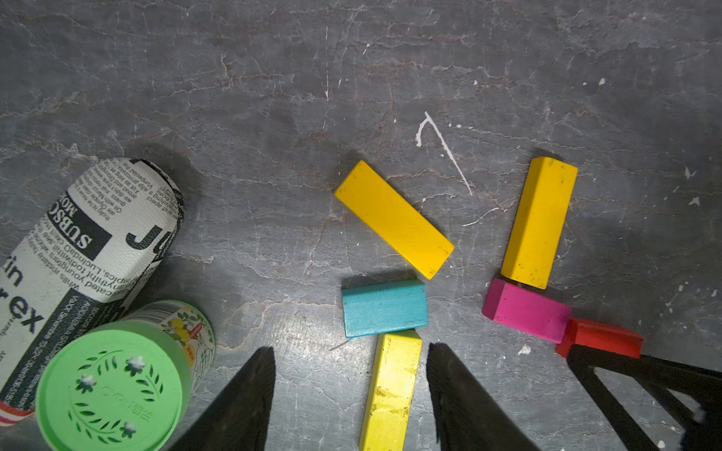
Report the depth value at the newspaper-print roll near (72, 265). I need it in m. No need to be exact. about 0.14 metres
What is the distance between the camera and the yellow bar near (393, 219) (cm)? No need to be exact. about 19 centimetres
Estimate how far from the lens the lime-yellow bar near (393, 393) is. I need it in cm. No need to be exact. about 20 centimetres
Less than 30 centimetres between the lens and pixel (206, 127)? yes
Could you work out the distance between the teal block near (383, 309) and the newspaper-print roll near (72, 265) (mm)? about 183 millimetres
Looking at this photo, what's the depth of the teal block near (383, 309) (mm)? about 196 millimetres
